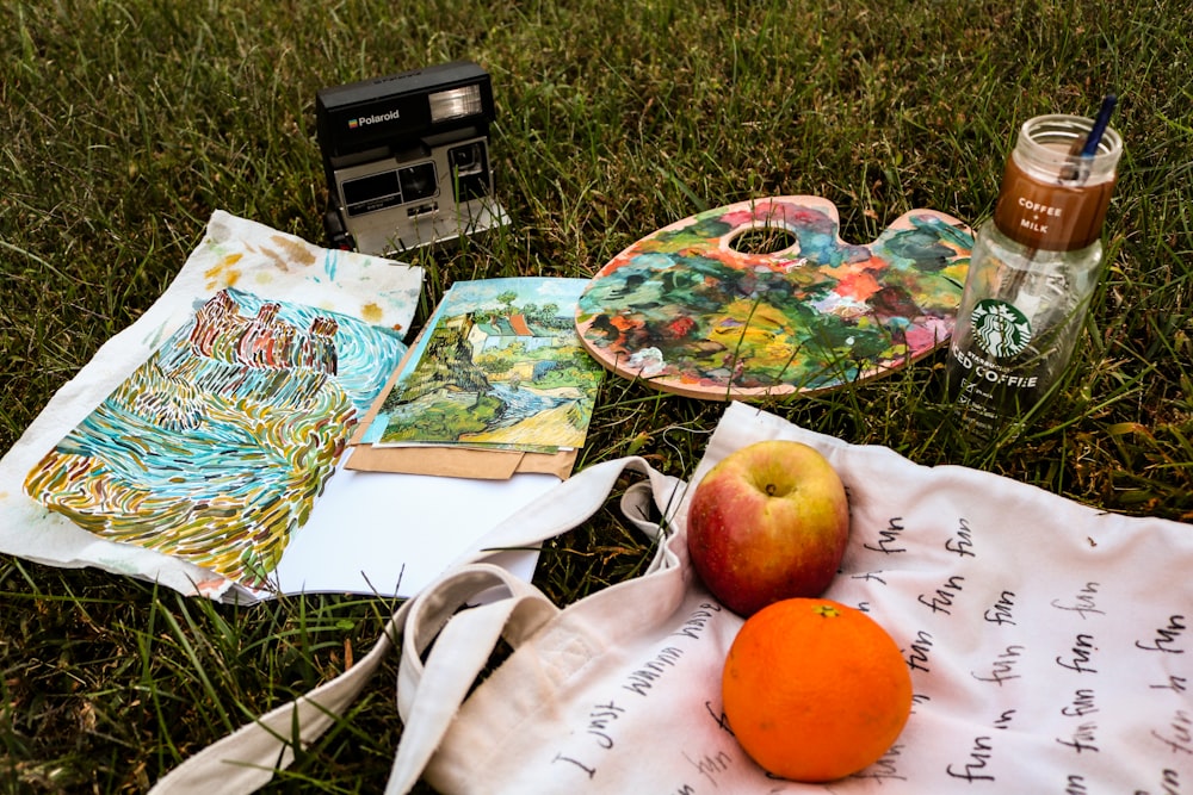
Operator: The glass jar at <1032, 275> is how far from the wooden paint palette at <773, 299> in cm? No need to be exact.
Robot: 19
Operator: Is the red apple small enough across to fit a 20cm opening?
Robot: Yes.
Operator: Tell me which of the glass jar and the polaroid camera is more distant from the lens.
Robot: polaroid camera
